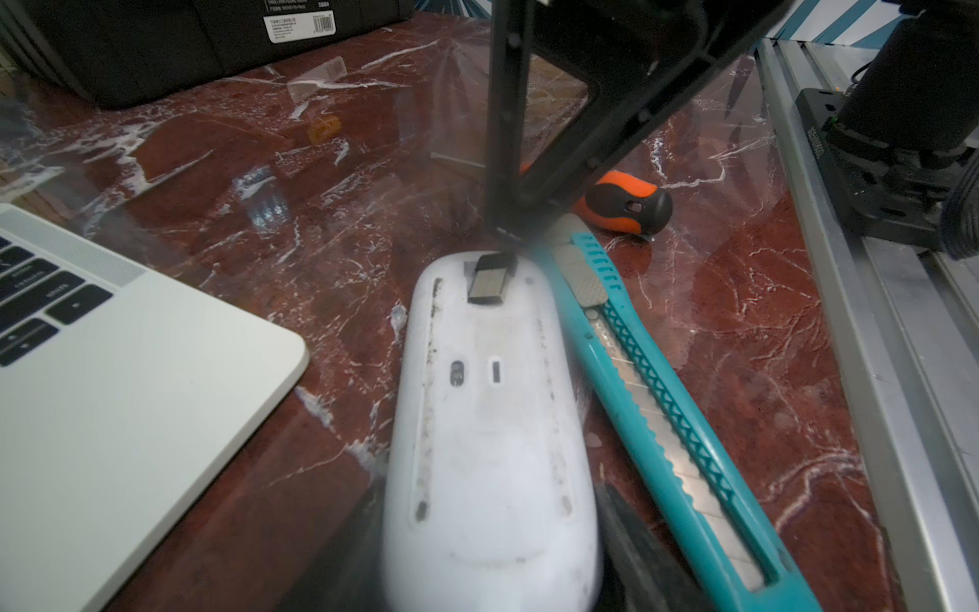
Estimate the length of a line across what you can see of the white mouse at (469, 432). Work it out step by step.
Real size ≈ 5.1 cm
Opposite edges: (393, 432), (582, 432)
Apparent size = 582 - 393 = 189 px
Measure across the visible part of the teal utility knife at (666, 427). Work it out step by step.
Real size ≈ 2.7 cm
Opposite edges: (627, 451), (698, 409)
Apparent size = sqrt((698 - 627)^2 + (451 - 409)^2) = 82 px
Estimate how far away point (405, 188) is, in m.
0.212
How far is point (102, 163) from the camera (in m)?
0.226
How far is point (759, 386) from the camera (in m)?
0.128
